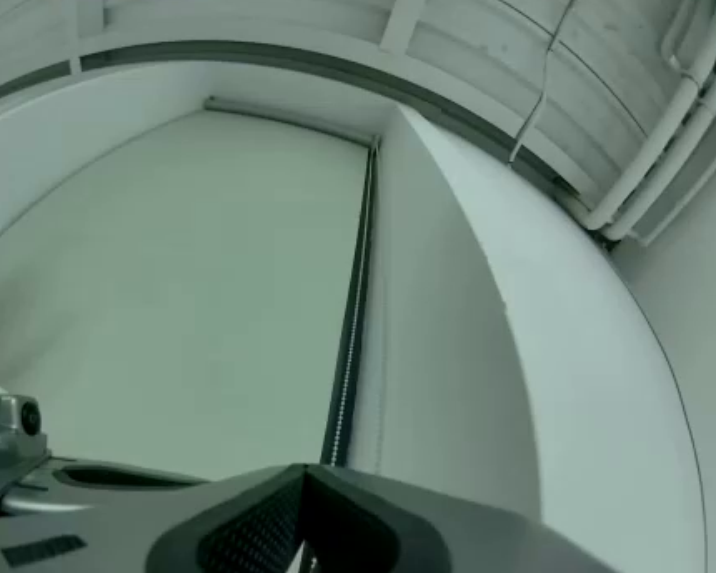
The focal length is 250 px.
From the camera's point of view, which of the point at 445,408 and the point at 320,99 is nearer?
the point at 445,408

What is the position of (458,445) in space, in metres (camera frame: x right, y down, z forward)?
(0.064, 0.091, 0.131)

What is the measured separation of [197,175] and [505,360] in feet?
2.102

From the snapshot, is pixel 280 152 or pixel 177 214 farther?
pixel 280 152

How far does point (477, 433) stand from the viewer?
123mm

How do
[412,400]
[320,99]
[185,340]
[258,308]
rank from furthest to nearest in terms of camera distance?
[320,99] → [258,308] → [185,340] → [412,400]

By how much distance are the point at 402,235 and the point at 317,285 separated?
15.3cm

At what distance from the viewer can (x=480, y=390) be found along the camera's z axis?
0.136 metres

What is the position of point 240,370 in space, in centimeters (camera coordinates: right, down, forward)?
(-13.9, 9.9, 26.7)

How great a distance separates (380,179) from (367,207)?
0.132 m

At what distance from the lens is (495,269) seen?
171 mm

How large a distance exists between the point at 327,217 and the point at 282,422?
0.435m

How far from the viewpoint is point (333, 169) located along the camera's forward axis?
754 mm

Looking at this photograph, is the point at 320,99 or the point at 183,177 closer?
the point at 183,177

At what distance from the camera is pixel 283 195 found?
0.549m

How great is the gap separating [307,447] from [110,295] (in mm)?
336

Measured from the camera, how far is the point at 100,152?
41.9cm

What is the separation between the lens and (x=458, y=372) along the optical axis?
161mm

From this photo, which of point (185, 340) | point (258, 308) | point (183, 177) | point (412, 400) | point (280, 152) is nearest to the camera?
point (412, 400)

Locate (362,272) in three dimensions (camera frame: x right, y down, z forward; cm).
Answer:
(0.8, -2.7, 48.4)

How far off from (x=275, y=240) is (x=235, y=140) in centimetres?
49.6

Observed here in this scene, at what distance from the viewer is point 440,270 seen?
0.783 feet

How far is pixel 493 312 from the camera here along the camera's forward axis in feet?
0.500
